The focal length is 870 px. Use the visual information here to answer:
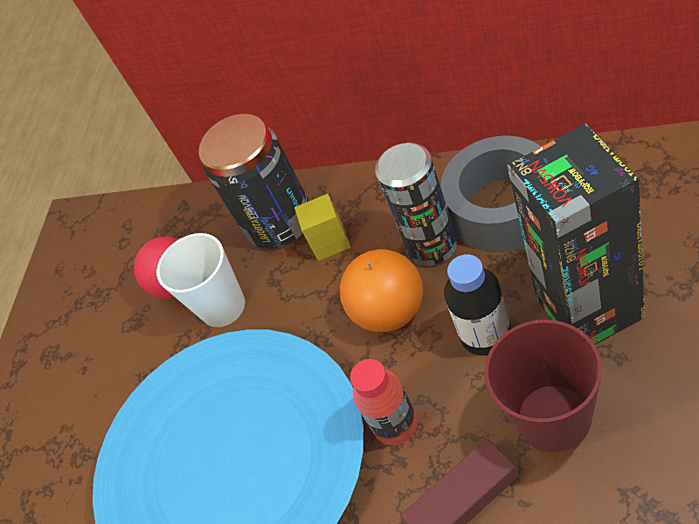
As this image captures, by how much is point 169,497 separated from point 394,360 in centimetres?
24.6

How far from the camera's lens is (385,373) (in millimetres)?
725

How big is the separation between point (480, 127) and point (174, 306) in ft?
2.01

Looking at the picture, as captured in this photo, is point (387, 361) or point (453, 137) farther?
point (453, 137)

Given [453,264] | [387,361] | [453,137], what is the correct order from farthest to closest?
1. [453,137]
2. [387,361]
3. [453,264]

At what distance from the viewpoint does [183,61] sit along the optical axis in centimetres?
129.8

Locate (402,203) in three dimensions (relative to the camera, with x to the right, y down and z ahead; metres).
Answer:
(0.049, -0.054, 0.807)

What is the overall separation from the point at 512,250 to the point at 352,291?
0.568 feet

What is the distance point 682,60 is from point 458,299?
0.66 metres

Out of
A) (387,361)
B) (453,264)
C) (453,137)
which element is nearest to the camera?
(453,264)

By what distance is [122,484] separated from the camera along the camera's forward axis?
2.710ft

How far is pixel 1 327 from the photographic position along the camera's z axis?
7.117 feet

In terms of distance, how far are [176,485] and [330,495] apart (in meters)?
0.16

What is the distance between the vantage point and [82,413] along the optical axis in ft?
2.98

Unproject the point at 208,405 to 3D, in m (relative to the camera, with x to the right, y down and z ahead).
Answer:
(-0.139, 0.142, 0.863)

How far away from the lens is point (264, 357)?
0.86 metres

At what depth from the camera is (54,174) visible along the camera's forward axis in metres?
2.46

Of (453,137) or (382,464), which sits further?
(453,137)

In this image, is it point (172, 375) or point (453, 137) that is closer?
point (172, 375)

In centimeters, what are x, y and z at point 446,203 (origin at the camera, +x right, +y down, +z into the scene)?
(9.4, -5.7, 85.3)

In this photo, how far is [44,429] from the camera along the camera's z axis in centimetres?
90.9

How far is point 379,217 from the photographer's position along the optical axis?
946 millimetres

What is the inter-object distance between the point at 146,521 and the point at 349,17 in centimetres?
72.4
